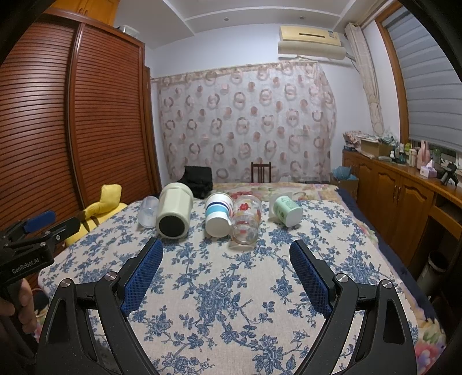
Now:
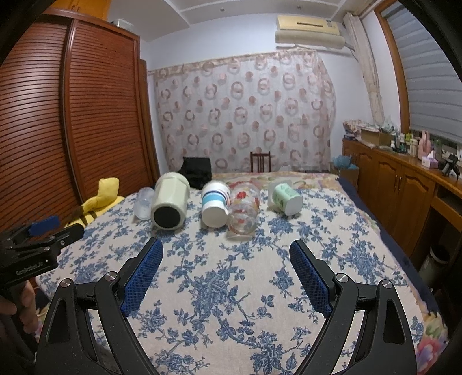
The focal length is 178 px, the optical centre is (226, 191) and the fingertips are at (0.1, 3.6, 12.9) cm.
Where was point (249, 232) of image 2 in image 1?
[250, 242]
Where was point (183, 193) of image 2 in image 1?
[187, 203]
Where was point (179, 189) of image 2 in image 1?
[183, 200]
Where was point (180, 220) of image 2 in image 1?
[184, 230]
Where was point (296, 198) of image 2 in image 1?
[296, 210]
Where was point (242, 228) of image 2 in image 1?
[244, 239]
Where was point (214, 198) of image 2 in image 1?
[217, 209]
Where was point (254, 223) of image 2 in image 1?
[256, 234]
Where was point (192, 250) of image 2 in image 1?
[196, 258]
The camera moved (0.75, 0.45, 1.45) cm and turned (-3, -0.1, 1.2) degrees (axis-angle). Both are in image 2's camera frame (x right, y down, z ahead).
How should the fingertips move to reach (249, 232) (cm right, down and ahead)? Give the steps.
Match in image 1: (250, 242)
Lens distortion: small
With the camera's turn undone = (250, 242) rotated by (3, 0.1, -1.2) degrees = (251, 232)
Parallax in x = 251 - 249 = 2 px, too small to triangulate
Estimated depth ≈ 30.6 cm
Right of the camera ≈ 4.0 cm
Down from the camera ≈ 7.2 cm
Offset = (right, down, depth) - fingertips = (4.0, 7.2, 30.6) - (0.1, 3.6, 12.9) = (3.9, 3.6, 17.7) cm
Would closing now pinch that exact spot? no
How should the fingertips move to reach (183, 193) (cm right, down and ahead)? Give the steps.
Match in image 1: (187, 203)
Lens distortion: small
With the camera's turn undone = (187, 203) rotated by (3, 0.1, -1.2) degrees = (188, 194)
Parallax in x = 188 - 183 = 5 px, too small to triangulate
Estimated depth ≈ 37.6 cm
Right of the camera ≈ -9.3 cm
Down from the camera ≈ 0.5 cm
Offset = (right, down, depth) - fingertips = (-9.3, 0.5, 37.6) - (0.1, 3.6, 12.9) = (-9.4, -3.1, 24.7) cm
Would closing now pinch that exact spot? no
